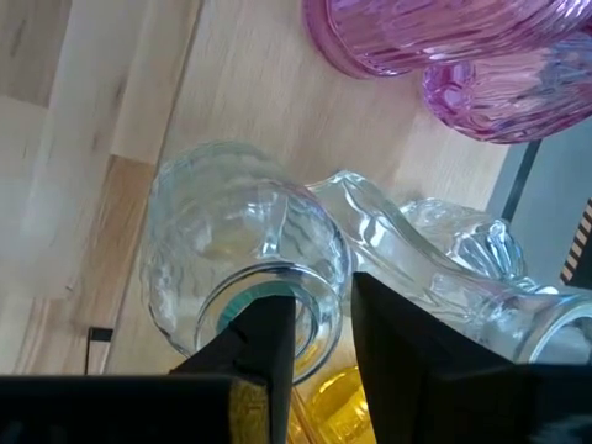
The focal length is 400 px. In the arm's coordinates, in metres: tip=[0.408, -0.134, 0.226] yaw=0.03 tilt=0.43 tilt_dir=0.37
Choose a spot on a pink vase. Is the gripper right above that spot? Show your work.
Pink vase: at (381, 37)
Spot straight below the gripper: (182, 187)
Error right in the image ≈ 0.046 m
Error up in the image ≈ 0.077 m
Image right, in the arm's axes = (cos(yaw), sin(yaw)) = (cos(0.03), sin(0.03)) = (1.000, 0.030)
Image up, in the arm's axes = (-sin(yaw), cos(yaw)) = (-0.030, 1.000)
Move = error right · image right + error up · image up = 0.046 · (1.000, 0.030) + 0.077 · (-0.030, 1.000) = (0.044, 0.078) m
New position = tip + move = (0.408, -0.134) + (0.044, 0.078) = (0.452, -0.056) m
Length of the move = √(0.044² + 0.078²) = 0.090 m
Lined up (within 0.02 m)? 0.090 ≥ 0.02, so no
